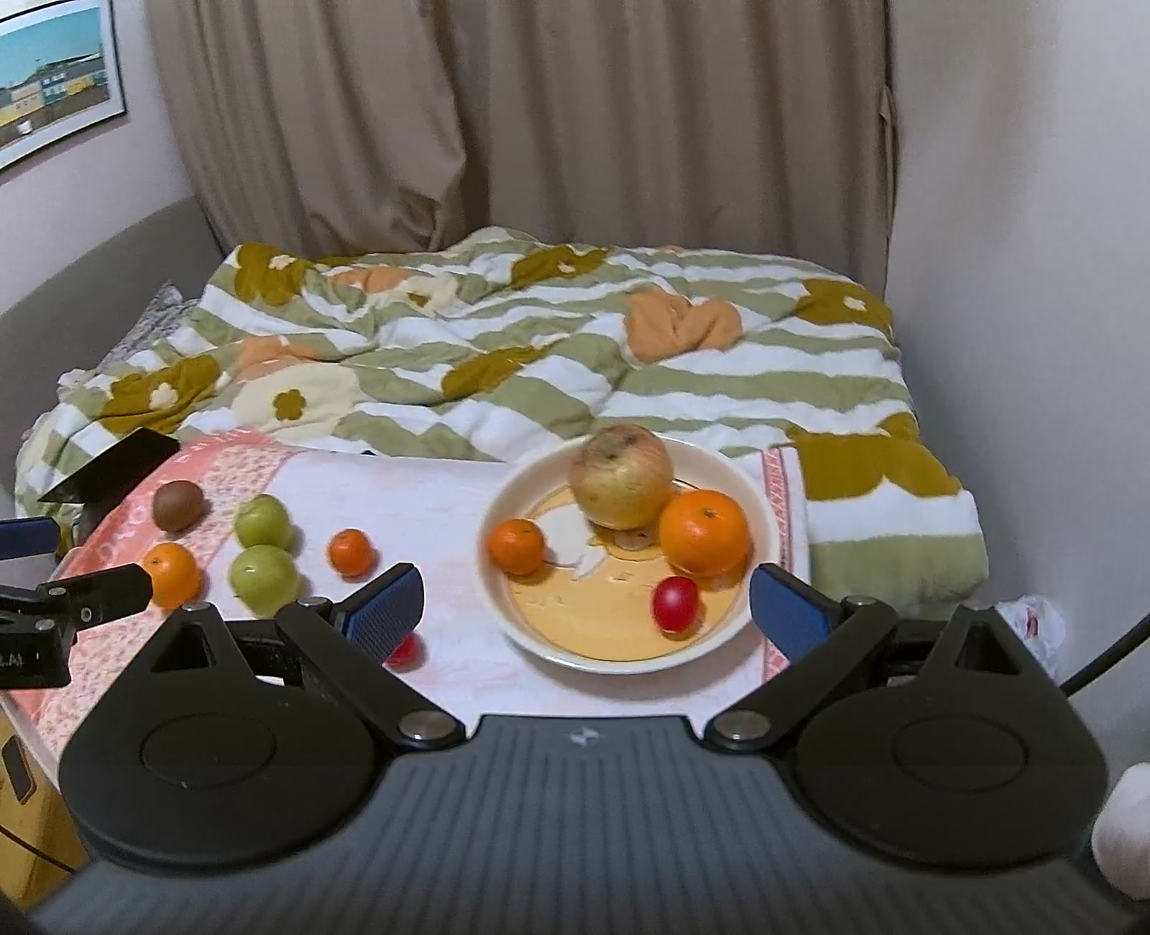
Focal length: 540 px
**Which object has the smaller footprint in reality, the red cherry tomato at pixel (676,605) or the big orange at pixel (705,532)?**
red cherry tomato

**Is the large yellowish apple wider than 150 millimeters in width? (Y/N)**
N

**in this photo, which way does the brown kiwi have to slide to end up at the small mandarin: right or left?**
right

